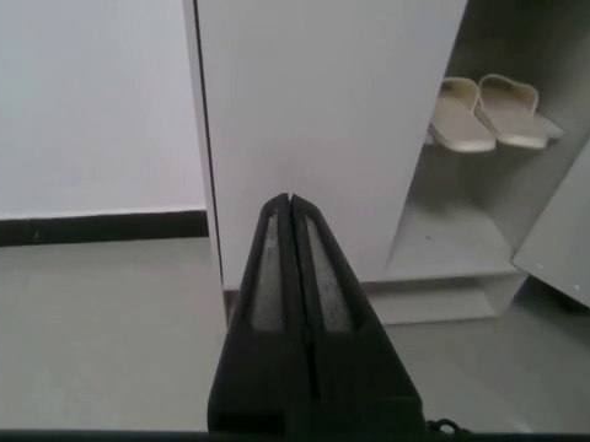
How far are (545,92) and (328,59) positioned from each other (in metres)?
0.351

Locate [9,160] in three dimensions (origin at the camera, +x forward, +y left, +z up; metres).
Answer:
(0.615, 0.464, 0.099)

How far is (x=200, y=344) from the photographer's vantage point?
0.606 meters

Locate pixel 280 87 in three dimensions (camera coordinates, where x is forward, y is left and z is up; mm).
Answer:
(352, 13, 115)

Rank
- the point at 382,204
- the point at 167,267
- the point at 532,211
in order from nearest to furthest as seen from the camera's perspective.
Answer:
the point at 382,204, the point at 532,211, the point at 167,267

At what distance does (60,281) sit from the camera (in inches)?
26.43

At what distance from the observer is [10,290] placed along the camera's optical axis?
650 millimetres

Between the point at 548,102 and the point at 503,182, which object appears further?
the point at 503,182

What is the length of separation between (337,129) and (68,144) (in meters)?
0.461

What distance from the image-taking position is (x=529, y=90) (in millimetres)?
526

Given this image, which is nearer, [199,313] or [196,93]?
[196,93]

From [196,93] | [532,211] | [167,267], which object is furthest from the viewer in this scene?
[167,267]

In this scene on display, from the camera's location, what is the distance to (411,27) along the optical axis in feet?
1.109

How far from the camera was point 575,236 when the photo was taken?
0.517 metres

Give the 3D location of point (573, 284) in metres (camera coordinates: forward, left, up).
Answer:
(0.545, -0.350, -0.081)

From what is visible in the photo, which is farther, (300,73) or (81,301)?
(81,301)

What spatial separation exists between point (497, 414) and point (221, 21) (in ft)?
1.950

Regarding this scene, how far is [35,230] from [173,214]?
0.258 meters

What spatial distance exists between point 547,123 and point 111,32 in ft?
1.871

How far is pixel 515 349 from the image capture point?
65.0 cm

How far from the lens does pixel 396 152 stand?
0.418 meters

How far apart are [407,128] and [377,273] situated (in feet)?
0.696

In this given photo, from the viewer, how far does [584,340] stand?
0.674 m
